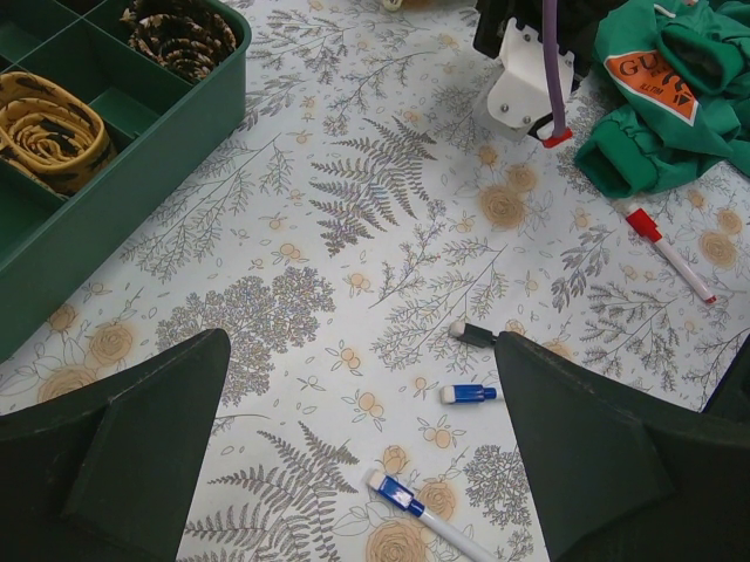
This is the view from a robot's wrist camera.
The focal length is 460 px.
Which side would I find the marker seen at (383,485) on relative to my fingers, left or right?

right

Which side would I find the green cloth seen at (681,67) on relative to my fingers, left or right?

right

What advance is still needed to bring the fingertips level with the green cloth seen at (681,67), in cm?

33.1cm

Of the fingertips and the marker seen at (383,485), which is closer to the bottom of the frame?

the marker seen at (383,485)

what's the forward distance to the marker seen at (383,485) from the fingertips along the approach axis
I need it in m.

0.009m

